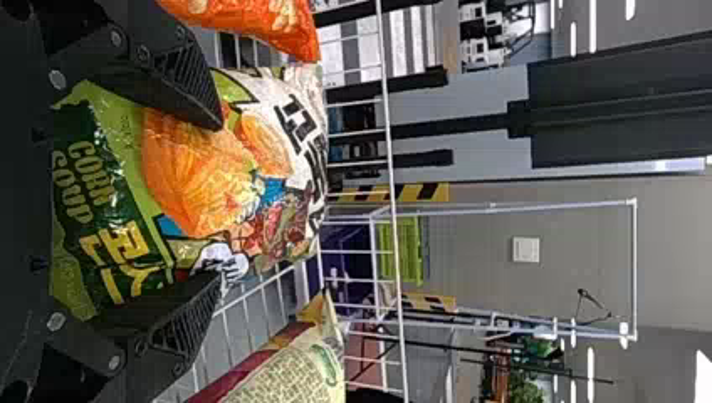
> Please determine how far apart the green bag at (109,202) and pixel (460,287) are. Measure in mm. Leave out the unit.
2046
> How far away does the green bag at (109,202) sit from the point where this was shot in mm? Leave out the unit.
146
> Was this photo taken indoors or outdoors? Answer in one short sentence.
The photo was taken indoors.
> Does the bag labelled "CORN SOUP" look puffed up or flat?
Puffed up
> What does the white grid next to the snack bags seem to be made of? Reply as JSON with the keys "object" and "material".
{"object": "white grid", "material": "metal wire"}
